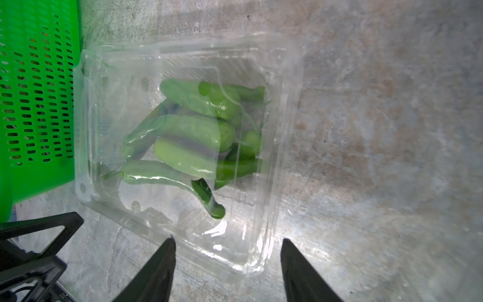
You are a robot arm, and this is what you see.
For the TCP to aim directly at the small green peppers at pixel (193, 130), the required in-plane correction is 1.2 inches left and 1.7 inches up.
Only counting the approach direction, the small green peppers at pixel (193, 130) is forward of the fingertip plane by 2.4 inches.
